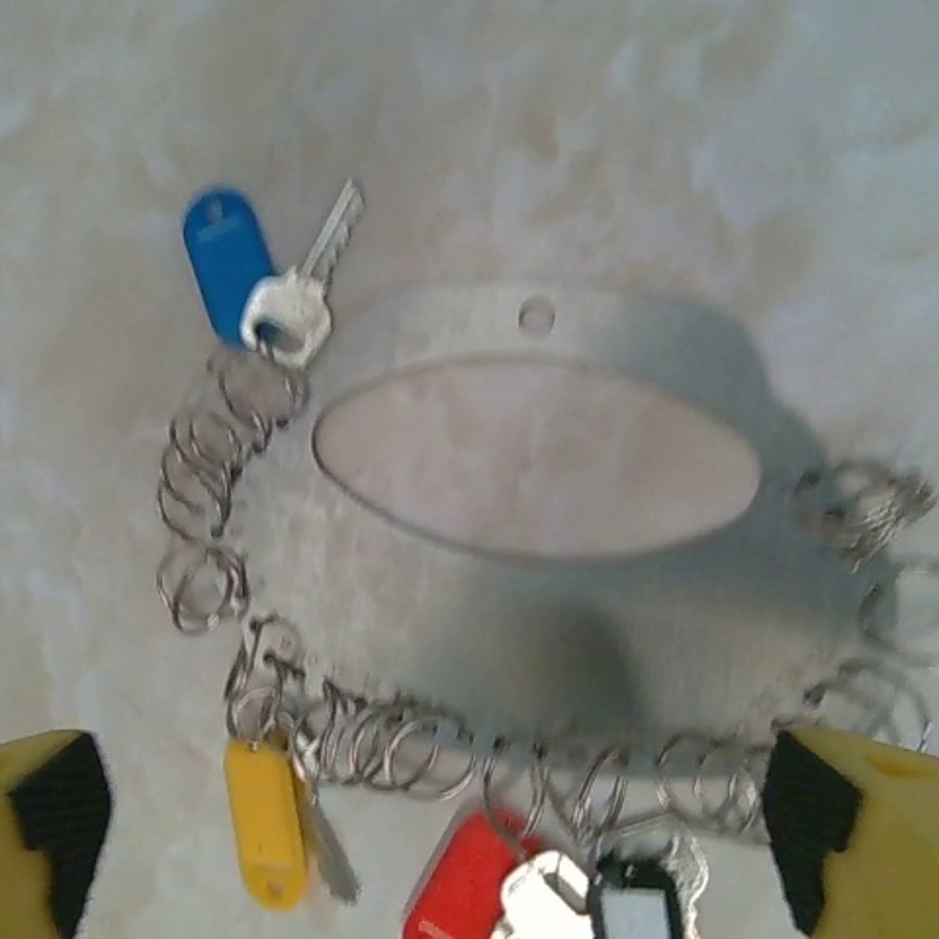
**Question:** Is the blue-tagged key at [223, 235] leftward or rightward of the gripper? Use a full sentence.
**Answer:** In the photo, the blue-tagged key at [223, 235] is found to the left of the gripper.

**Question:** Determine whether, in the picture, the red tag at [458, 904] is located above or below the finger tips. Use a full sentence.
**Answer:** In the picture, the red tag at [458, 904] is below the finger tips.

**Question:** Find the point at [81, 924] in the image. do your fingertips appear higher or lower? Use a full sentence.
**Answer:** The fingertips are higher in the image.

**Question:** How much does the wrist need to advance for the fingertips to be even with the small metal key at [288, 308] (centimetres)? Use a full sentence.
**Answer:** The forward offset of the small metal key at [288, 308] from the gripper's fingertips along the gripper's axis is 14.8 centimeters.

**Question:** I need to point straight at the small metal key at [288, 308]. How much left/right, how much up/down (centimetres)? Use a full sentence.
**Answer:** Pointing the fingers straight at the small metal key at [288, 308] calls for a shift of 4.1 centimeters left and 2.1 centimeters up.

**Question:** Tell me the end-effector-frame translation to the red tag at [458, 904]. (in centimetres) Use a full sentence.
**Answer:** Seen from the gripper's frame, the fingertips reach the red tag at [458, 904] by moving 0.6 centimeters right, 10.9 centimeters down and 5.8 centimeters forward.

